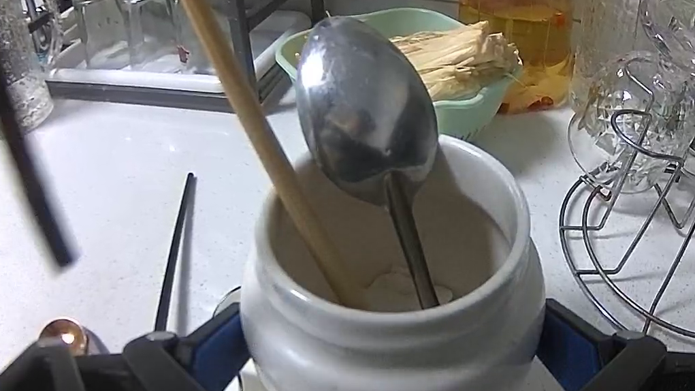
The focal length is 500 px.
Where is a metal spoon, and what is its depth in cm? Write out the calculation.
Location: (366, 111)
Edge pixels: (341, 189), (436, 120)
Apparent size = √((436 - 341)² + (189 - 120)²) = 117 px
Real size ≈ 2.9 cm
Depth = focal length · real size / apparent size = 500 · 2.9 / 117 = 12.4 cm
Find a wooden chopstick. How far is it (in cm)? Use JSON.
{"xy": [212, 41], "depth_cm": 9.7}
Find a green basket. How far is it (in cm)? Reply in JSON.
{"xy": [451, 70], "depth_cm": 27.0}
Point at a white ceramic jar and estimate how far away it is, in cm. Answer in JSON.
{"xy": [390, 356], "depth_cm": 8.9}
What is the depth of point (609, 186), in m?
0.30
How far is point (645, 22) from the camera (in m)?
0.22
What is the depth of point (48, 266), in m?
0.26
